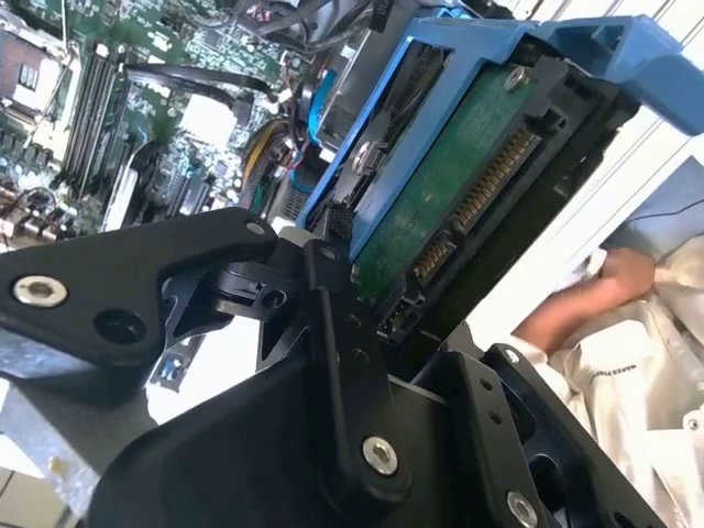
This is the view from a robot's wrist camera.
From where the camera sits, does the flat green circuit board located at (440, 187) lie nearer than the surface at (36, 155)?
yes

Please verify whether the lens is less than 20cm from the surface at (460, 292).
yes

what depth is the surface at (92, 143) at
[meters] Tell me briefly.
The range from the camera to the surface at (92, 143) is 0.41m.

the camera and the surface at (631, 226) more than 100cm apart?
no

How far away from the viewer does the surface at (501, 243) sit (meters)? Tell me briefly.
The surface at (501, 243) is at a depth of 0.10m.

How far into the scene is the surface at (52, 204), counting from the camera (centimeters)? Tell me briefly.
From where the picture was taken, the surface at (52, 204) is about 45cm away.

